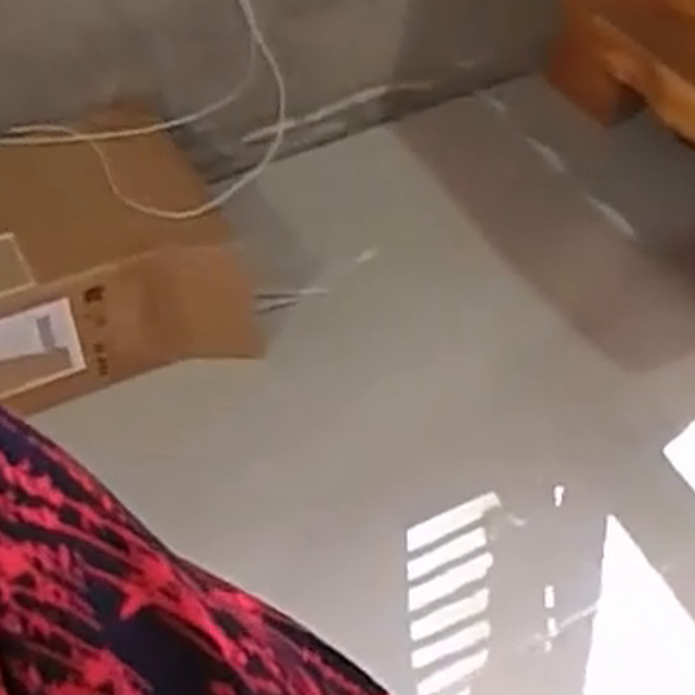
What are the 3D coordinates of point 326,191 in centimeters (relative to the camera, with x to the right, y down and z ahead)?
(-2.7, -20.2, 156.4)

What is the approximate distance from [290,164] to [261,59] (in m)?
0.222

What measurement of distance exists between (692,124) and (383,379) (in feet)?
1.557

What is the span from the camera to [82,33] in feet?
4.233

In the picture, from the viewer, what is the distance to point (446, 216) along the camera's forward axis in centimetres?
154.6

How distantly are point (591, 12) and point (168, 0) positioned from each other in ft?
1.900

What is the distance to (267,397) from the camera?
1.462 meters

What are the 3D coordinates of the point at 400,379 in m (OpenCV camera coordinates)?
(0.063, 0.037, 1.471)

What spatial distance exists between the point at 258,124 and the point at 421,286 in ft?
0.947

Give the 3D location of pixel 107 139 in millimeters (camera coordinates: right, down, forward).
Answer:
(-275, -239, 1387)

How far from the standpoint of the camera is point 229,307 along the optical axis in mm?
1261

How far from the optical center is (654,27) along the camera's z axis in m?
1.437

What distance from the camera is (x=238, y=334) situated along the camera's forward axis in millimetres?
1287

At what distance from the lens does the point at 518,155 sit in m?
1.682

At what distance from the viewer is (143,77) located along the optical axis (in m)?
1.350

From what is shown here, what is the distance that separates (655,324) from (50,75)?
2.576 ft

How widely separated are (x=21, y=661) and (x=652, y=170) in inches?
57.79

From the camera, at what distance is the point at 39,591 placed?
0.211 meters
